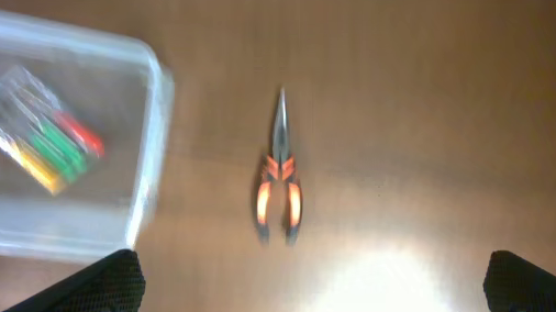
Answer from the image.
Along the approach axis, how far is the container at (99, 67) ahead of the jaws, in inches? No need to be exact.
Answer:
12 inches forward.
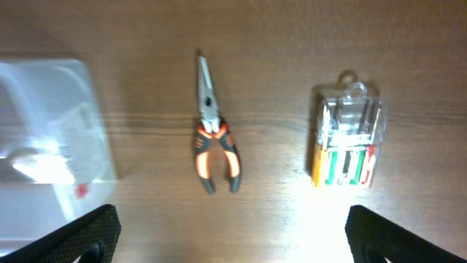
Along the approach axis, how far is the pliers at (213, 128) ahead of the jaws, in inches? No need to be exact.
Answer:
7 inches forward.
